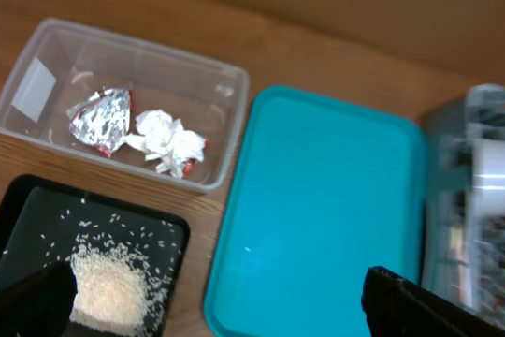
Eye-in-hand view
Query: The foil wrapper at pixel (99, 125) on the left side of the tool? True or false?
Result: True
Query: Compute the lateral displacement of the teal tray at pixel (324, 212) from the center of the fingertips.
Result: 16.7 centimeters right
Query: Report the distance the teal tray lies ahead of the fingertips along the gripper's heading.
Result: 33.9 centimeters
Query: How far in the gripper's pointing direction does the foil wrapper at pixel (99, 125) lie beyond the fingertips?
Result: 38.2 centimeters
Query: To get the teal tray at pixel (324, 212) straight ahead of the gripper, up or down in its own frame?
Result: Down
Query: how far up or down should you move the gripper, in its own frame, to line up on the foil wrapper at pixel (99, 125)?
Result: 7.5 centimeters down
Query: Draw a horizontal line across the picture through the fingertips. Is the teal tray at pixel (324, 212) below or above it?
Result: Above
